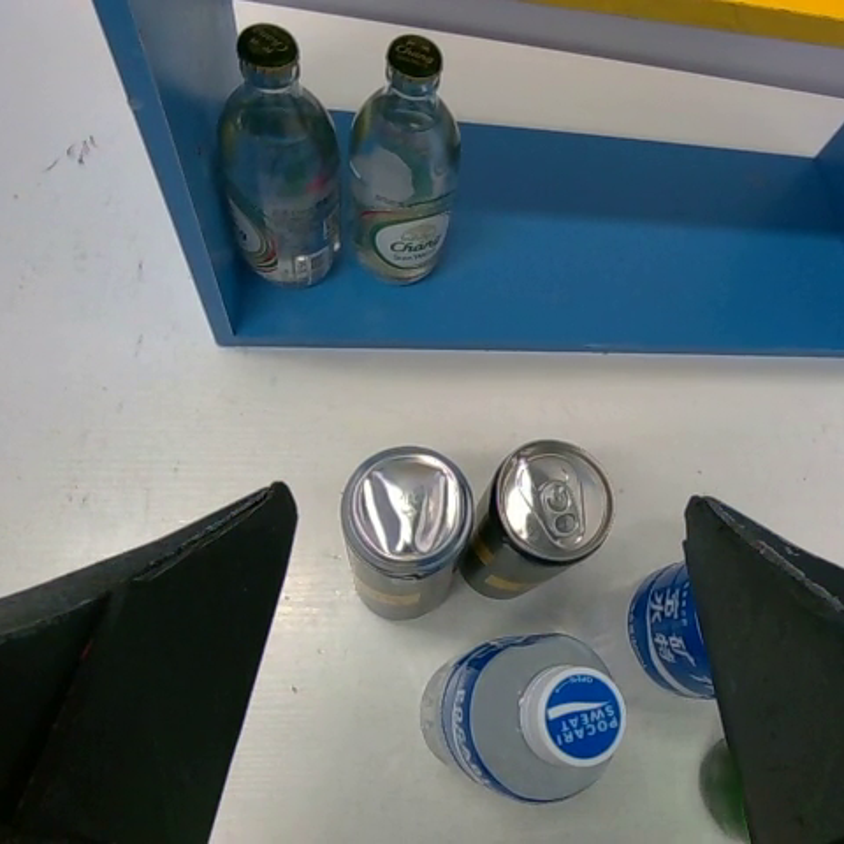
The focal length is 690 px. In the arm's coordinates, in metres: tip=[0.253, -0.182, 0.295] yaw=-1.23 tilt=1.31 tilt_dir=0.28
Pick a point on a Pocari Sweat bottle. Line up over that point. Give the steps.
Pocari Sweat bottle: pixel (523, 713)
Spot straight below the gripper: (381, 648)
Error right in the picture ≈ 0.034 m
Error up in the picture ≈ -0.038 m
Picture right, in the arm's axes = (cos(yaw), sin(yaw)) = (cos(-1.23), sin(-1.23)) = (0.334, -0.942)
Picture up, in the arm's axes = (-sin(yaw), cos(yaw)) = (0.942, 0.334)
Move = error right · picture right + error up · picture up = 0.034 · (0.334, -0.942) + (-0.038) · (0.942, 0.334) = (-0.024, -0.045) m
Target = tip + move = (0.253, -0.182) + (-0.024, -0.045) = (0.229, -0.227) m
Length of the move = √((-0.024)² + (-0.045)²) = 0.051 m
Lined up to begin with (within 0.02 m)? 0.051 ≥ 0.02, so no
